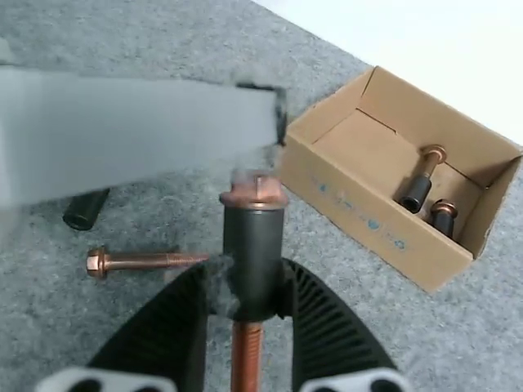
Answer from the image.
<question>Not the length, the width: how wide is the cardboard box seen at (351,155) (centimetres)? Round it.</question>
<answer>17</answer>
<question>Depth of the copper bolt seen at (102,261) from the viewer (centimetres)? Round it.</question>
<answer>22</answer>
<question>distance from the copper-coloured flanged bolt seen at (444,211) to the copper bolt seen at (102,261) (centimetres)? Round it.</question>
<answer>28</answer>
<question>What's the distance from my viewpoint to the copper-coloured flanged bolt seen at (444,211) (centimetres)? Round it.</question>
<answer>33</answer>
